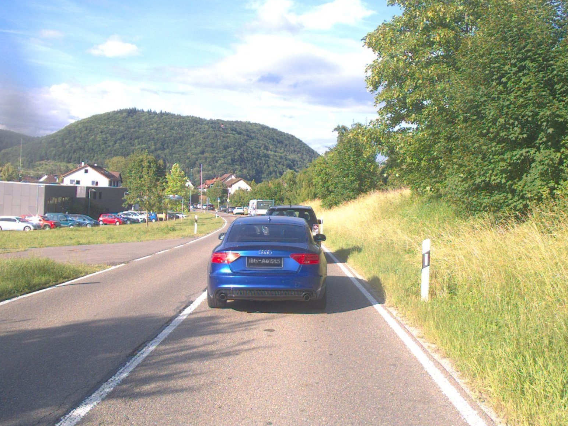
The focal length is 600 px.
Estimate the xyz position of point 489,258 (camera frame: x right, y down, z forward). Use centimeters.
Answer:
(371, 79, 1058)

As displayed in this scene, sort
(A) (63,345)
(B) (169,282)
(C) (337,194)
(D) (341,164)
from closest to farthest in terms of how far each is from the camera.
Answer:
(A) (63,345), (B) (169,282), (D) (341,164), (C) (337,194)

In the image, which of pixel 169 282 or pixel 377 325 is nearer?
pixel 377 325

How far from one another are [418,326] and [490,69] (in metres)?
10.9

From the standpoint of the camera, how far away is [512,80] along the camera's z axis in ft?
53.5

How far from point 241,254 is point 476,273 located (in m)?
4.23

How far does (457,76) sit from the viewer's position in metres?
22.5

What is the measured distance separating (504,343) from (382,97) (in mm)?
20196

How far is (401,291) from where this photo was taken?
10407 millimetres

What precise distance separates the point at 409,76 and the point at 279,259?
1735 centimetres

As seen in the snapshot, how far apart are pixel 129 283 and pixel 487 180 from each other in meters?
11.5

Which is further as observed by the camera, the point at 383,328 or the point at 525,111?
the point at 525,111

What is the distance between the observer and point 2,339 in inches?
273

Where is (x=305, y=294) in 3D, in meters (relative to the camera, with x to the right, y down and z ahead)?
(0.30, 1.09, 8.31)

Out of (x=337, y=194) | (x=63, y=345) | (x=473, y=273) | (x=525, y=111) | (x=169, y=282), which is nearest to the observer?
(x=63, y=345)

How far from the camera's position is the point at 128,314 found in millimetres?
8696

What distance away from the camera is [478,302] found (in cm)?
860

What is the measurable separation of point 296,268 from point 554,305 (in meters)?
3.54

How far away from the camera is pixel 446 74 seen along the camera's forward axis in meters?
21.8

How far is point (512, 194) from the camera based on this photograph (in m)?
17.2

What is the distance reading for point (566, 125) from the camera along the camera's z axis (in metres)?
16.1

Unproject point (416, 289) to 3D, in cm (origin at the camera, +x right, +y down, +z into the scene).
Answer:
(239, 132, 1068)

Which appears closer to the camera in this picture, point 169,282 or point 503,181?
point 169,282
